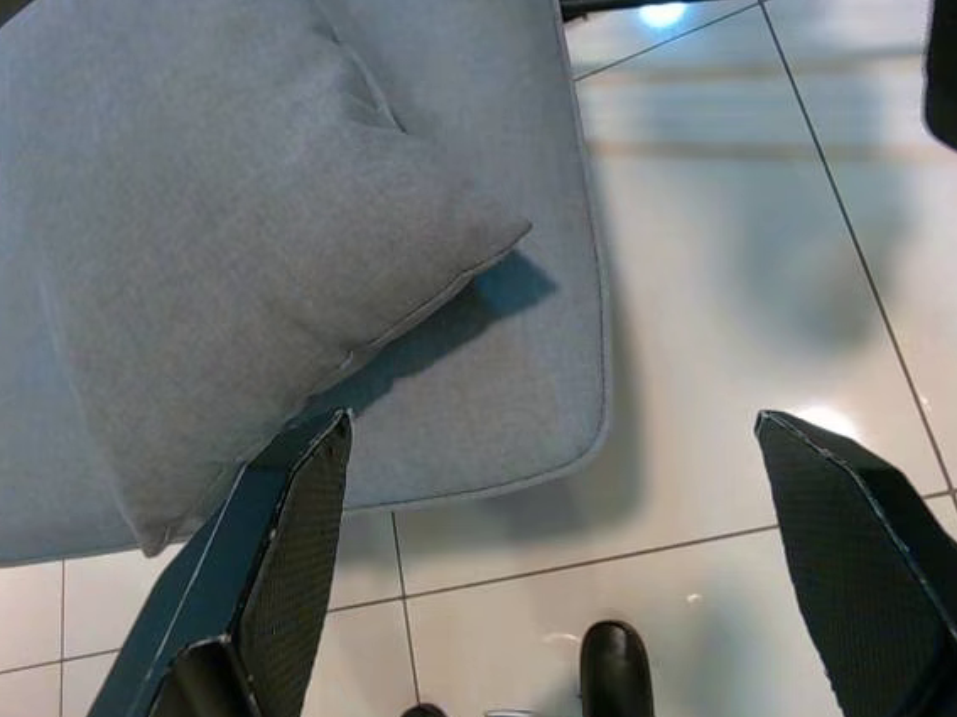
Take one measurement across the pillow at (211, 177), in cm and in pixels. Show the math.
Actual size ~ 22.3 cm
Edges: (47, 323), (350, 55)
Size in the image = sqrt((350 - 47)**2 + (323 - 55)**2) = 405 px
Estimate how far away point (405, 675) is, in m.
0.783
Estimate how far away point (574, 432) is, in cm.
36.8
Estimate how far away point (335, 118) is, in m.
0.335
